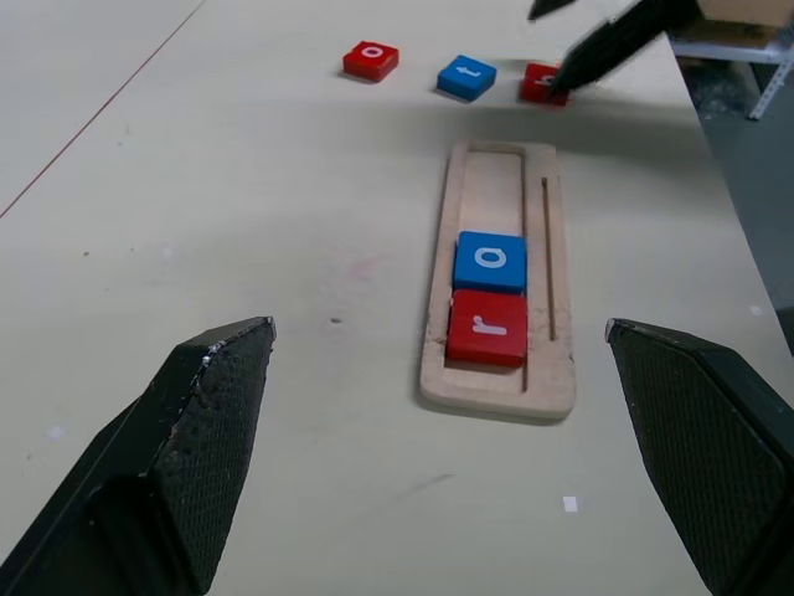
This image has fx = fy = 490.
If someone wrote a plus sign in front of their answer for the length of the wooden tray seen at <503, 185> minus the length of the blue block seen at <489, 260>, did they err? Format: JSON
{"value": "no"}

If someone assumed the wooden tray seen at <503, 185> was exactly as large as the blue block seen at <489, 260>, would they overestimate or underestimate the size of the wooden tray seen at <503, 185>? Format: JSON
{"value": "underestimate"}

